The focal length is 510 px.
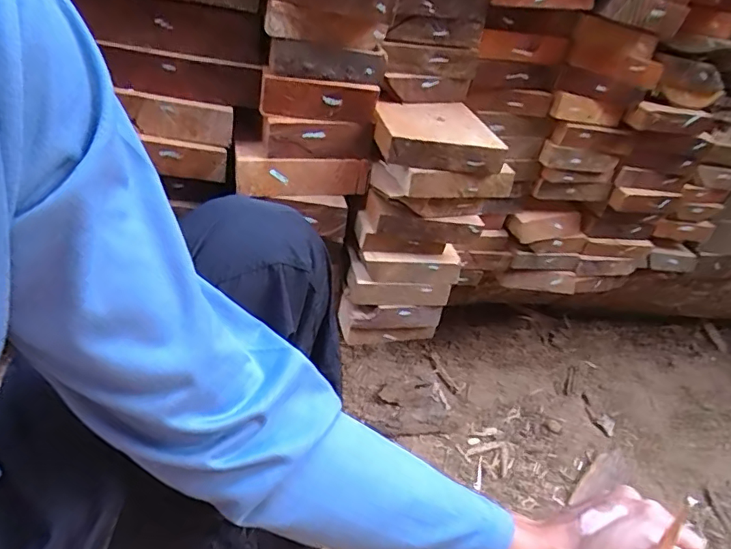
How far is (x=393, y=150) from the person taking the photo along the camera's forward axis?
52.7 cm

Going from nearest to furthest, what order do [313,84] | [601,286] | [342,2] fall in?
[342,2] → [313,84] → [601,286]

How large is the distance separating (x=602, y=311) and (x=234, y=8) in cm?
97.3

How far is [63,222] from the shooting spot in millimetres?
222

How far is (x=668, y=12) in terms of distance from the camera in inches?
23.44

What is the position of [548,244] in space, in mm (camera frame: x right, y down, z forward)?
(281, -46, 789)

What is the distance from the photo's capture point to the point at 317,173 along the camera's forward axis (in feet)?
1.88

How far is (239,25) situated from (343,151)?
163mm

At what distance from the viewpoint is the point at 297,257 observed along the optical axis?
372mm

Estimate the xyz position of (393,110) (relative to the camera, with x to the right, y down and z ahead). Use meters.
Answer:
(0.032, -0.185, 0.581)

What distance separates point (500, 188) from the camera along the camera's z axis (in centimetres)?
57.2

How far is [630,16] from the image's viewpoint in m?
0.60

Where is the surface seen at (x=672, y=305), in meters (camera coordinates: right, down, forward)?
(0.659, 0.067, 1.106)

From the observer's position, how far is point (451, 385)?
917 millimetres

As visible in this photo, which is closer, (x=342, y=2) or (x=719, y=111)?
(x=342, y=2)

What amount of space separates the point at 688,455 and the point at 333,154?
89.4 centimetres

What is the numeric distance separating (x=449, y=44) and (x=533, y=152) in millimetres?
203

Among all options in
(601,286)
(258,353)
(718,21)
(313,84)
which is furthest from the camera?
(601,286)

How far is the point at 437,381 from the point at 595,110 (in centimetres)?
50.0

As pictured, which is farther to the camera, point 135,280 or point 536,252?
point 536,252

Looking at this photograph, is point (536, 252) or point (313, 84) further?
point (536, 252)

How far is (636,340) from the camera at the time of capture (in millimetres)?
1129

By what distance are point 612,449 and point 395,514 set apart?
2.407 feet
